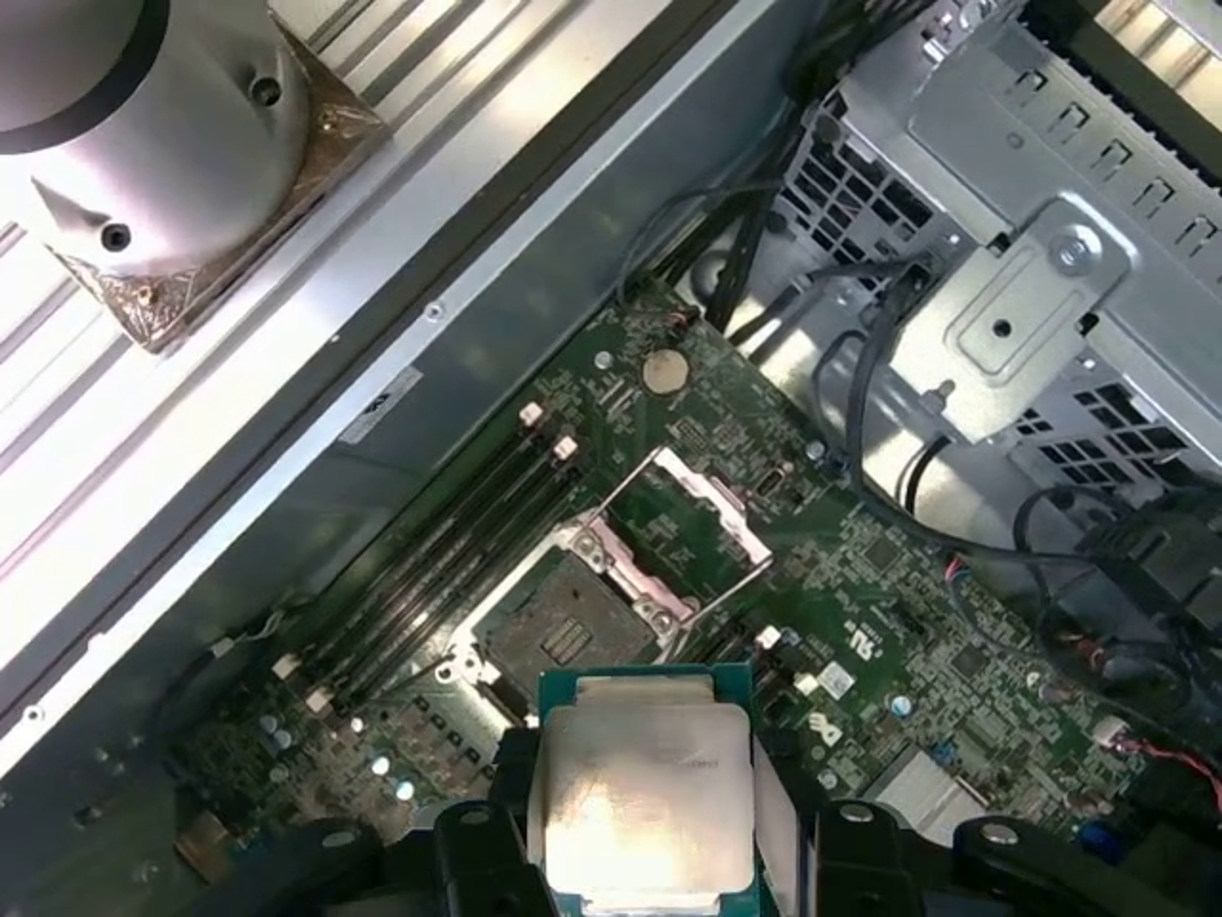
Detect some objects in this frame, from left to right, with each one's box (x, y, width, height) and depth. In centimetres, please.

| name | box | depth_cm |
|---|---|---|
| black cable | [145, 608, 139, 135] | 30.5 |
| green motherboard | [174, 288, 962, 554] | 33.1 |
| black cable | [613, 181, 168, 127] | 29.9 |
| black cable | [727, 260, 188, 86] | 34.6 |
| black cable | [903, 434, 50, 82] | 33.3 |
| black cable | [945, 567, 101, 96] | 32.4 |
| black cable | [1012, 485, 120, 151] | 31.5 |
| black cable | [1098, 640, 95, 80] | 31.4 |

